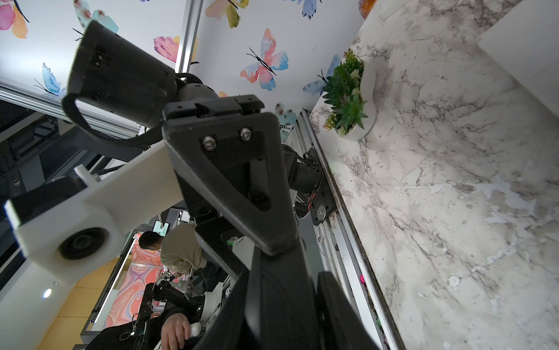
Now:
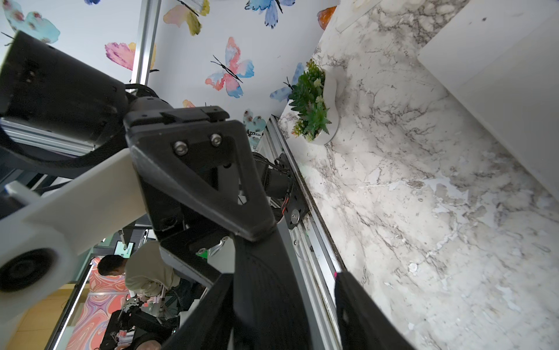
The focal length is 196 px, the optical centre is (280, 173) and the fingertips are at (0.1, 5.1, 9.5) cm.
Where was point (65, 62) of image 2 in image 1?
[127, 48]
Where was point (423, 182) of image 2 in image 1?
[474, 186]
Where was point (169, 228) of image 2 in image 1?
[204, 215]
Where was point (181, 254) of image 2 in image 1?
[212, 241]
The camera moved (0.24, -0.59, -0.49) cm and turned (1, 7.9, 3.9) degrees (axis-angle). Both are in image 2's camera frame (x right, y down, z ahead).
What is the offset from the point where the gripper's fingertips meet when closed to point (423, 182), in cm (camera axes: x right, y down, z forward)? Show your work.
Same point in image 1: (474, 186)
Lens distortion: small
With the camera's turn undone = (474, 186) rotated by (-1, -7.9, -3.9) degrees = (427, 177)
Disparity in y = 177 - 182 = -5 px, too small to triangulate
Estimated depth ≈ 23.9 cm
Right of the camera = (x - centre x) × depth / focal length = (423 - 280) × 23.9 / 196 = 17.4 cm
Down from the camera = (y - centre y) × depth / focal length = (182 - 173) × 23.9 / 196 = 1.1 cm
Offset = (right, down, depth) - fingertips = (17.4, 1.1, 23.9) - (0.1, 5.1, 9.5) = (17.3, -4.0, 14.4) cm
Is that point where the fingertips would close? no
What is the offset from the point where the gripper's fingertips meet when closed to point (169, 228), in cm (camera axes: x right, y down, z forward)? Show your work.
Same point in image 1: (204, 215)
Lens distortion: small
With the camera's turn undone = (204, 215) rotated by (-1, -7.9, -3.9) degrees = (174, 228)
Disparity in x = 174 - 169 = 5 px, too small to triangulate
Estimated depth ≈ 14.0 cm
Right of the camera ≈ -8.0 cm
Down from the camera ≈ 3.7 cm
Offset = (right, down, depth) - fingertips = (-8.0, 3.7, 14.0) - (0.1, 5.1, 9.5) = (-8.1, -1.4, 4.5) cm
Is that point where the fingertips would close? no
